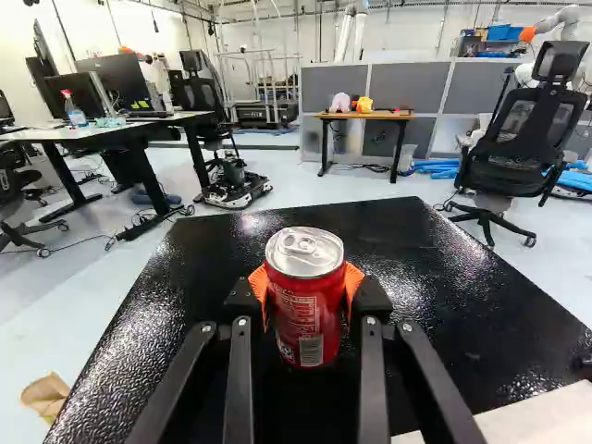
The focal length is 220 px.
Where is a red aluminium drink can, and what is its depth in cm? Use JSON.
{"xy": [305, 264], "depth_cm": 13.8}
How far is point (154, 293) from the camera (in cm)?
25.3
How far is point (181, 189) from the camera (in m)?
2.58
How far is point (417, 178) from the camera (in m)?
2.67
